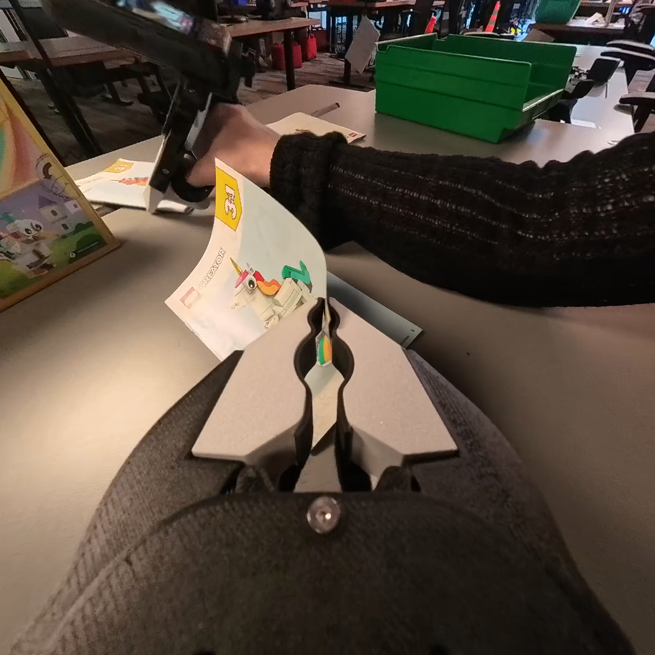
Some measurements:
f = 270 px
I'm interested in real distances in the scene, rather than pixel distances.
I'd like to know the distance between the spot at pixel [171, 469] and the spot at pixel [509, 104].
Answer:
About 60.7 centimeters apart.
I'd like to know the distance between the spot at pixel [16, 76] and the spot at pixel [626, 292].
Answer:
About 719.6 centimeters apart.
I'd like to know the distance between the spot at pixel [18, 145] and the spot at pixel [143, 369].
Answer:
About 18.6 centimeters apart.
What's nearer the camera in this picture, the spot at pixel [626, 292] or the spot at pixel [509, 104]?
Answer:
That would be the spot at pixel [626, 292].
